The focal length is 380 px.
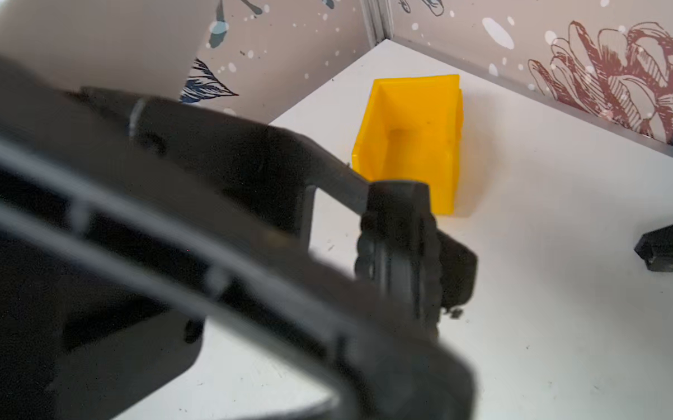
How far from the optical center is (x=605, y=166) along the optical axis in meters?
0.42

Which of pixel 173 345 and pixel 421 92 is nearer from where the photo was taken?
pixel 173 345

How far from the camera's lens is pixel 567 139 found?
18.38 inches

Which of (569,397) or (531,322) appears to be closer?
(569,397)

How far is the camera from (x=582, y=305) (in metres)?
0.34

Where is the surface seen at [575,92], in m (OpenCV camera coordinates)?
(0.355, -0.163, 0.515)

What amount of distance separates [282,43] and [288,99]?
0.10m

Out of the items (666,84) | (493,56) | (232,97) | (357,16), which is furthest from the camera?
(357,16)

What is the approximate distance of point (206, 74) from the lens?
66.3cm

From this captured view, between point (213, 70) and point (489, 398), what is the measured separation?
609 mm

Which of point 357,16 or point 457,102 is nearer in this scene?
point 457,102

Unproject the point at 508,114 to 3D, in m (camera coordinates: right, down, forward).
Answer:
(0.256, -0.131, 0.526)

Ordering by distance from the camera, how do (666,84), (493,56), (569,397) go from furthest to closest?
1. (493,56)
2. (666,84)
3. (569,397)

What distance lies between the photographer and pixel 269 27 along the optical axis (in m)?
0.68

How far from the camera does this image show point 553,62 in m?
0.52

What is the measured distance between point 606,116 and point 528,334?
1.132 ft

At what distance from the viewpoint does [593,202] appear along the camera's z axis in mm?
404

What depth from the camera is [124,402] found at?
9.4cm

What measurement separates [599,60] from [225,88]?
583mm

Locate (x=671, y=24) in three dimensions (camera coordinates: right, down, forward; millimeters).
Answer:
(378, -197, 377)

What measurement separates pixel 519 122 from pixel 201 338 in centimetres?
52.0

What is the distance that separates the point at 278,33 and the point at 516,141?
44.8 centimetres

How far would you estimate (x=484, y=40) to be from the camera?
601 mm
